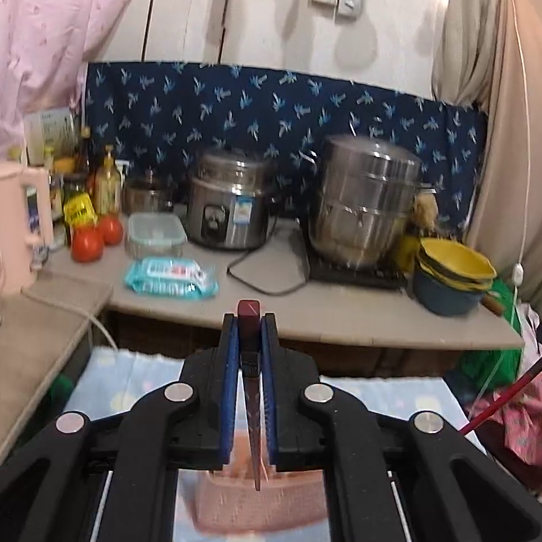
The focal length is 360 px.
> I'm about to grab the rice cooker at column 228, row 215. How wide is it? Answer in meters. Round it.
0.22 meters.
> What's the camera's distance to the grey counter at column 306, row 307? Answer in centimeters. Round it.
80 centimeters.
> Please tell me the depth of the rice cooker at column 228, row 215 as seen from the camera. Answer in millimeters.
942 millimeters.
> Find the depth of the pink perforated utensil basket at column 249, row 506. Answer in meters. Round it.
0.29 meters.
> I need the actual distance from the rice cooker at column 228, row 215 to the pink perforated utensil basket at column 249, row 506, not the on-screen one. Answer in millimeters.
736 millimeters.
